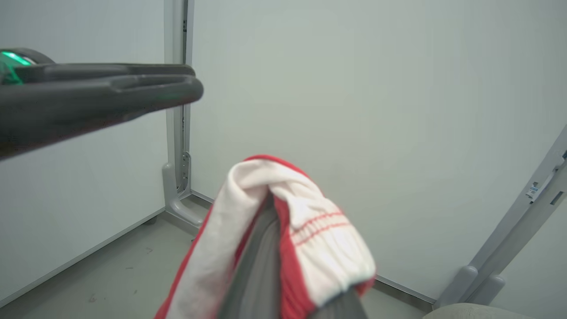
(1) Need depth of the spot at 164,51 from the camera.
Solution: 22.3 inches
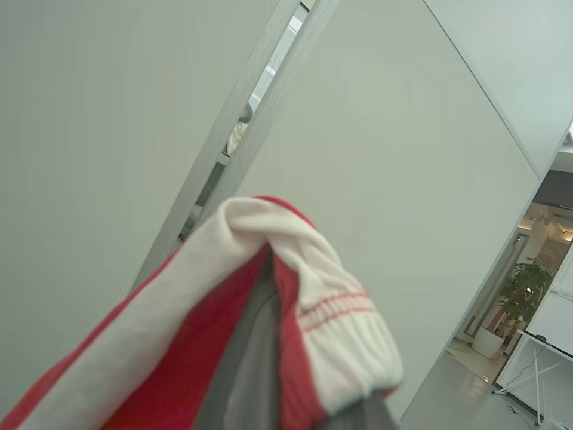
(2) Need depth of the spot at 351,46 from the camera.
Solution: 21.7 inches
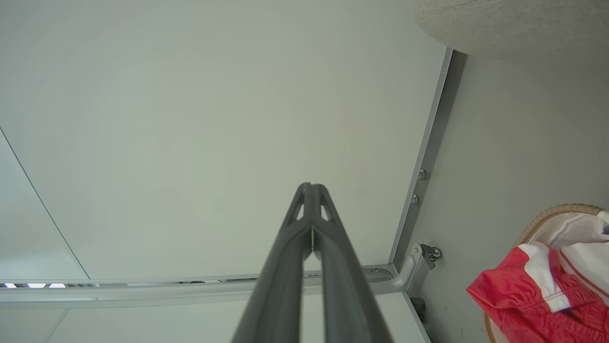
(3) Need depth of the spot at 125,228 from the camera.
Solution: 29.6 inches
